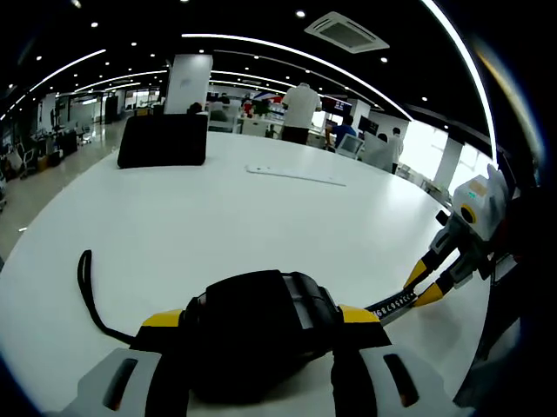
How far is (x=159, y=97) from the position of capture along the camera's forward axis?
415.4cm

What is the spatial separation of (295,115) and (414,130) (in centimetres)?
535.6

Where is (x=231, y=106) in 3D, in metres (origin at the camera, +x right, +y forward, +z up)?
(-0.625, 2.697, 1.969)

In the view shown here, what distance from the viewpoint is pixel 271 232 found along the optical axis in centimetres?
24.8

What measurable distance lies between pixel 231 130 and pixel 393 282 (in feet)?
10.54

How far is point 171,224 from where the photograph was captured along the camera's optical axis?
0.22 meters

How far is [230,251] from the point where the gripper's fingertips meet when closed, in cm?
10.2

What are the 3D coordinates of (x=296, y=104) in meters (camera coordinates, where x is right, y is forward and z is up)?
(0.368, 2.084, 1.543)

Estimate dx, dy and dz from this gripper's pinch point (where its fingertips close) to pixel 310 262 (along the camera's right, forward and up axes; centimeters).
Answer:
(4.6, 9.8, 0.9)

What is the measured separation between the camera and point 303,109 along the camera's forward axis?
210.1cm

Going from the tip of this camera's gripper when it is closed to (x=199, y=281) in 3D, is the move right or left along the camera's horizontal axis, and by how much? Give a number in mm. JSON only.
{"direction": "left", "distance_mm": 69}

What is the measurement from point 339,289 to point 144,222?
255 millimetres

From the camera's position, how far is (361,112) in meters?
5.55

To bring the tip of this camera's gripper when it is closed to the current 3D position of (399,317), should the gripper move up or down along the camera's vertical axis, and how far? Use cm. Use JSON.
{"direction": "down", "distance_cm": 5.4}

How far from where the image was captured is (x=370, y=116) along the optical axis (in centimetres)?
592.6

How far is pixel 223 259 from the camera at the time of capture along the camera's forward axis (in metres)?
0.19

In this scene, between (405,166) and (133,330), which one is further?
(405,166)

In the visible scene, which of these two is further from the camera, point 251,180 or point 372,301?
point 251,180

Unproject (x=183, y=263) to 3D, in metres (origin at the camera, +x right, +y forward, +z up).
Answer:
(-0.087, 0.173, -0.044)

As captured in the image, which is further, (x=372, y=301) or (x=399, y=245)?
(x=399, y=245)

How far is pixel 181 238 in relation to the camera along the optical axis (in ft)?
0.66

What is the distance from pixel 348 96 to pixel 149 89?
284.87 inches

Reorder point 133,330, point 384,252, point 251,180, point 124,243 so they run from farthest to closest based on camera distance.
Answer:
point 251,180
point 384,252
point 124,243
point 133,330

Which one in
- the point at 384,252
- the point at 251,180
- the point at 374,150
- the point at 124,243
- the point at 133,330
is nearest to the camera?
the point at 133,330

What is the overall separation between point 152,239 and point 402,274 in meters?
0.35

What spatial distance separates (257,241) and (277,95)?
7.06m

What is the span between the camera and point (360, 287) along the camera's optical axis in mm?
191
